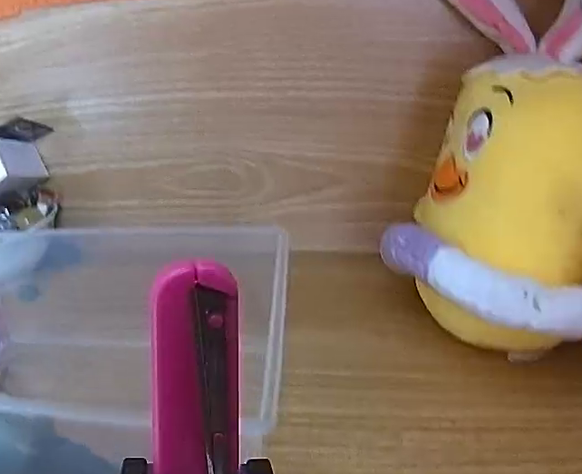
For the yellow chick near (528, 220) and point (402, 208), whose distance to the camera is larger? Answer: Point (402, 208)
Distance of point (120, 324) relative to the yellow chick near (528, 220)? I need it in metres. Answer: Around 0.256 meters
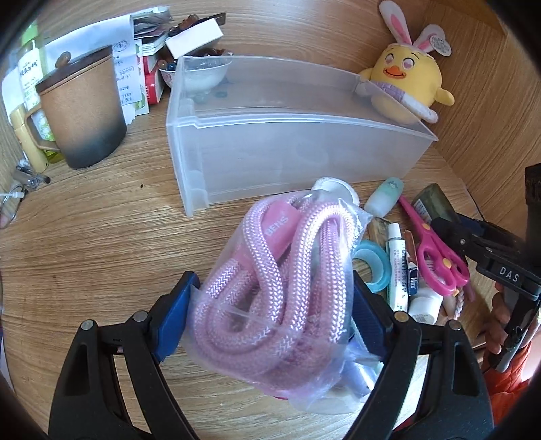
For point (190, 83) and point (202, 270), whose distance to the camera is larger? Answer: Point (190, 83)
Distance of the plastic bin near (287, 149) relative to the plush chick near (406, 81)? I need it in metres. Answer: Around 0.324 meters
